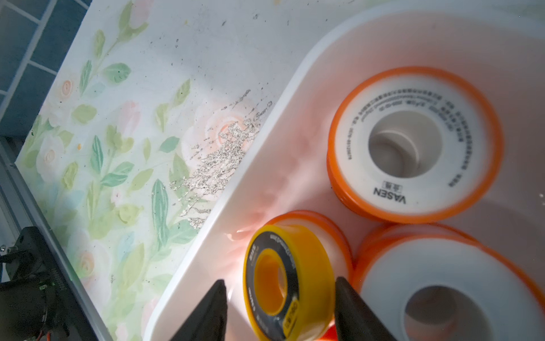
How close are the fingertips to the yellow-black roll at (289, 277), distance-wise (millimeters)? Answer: 17
